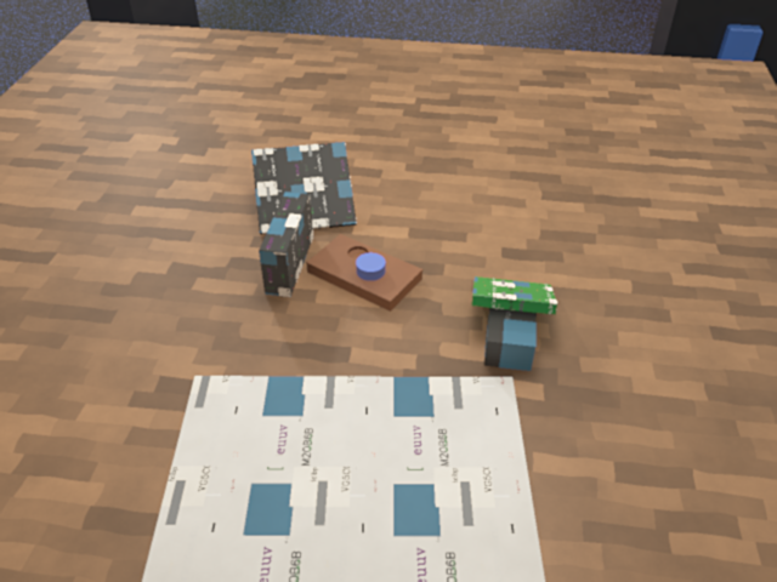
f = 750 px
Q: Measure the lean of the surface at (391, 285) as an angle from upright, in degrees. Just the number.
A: 90
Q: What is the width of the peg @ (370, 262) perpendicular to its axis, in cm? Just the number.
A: 3.1
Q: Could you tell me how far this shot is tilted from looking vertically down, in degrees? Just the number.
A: 48
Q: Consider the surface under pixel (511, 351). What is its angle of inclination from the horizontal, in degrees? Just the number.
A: 89
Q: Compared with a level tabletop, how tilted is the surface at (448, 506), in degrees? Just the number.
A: 0
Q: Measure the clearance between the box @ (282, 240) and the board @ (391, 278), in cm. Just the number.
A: 0.7
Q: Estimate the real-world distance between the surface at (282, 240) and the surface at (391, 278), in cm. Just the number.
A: 12.0
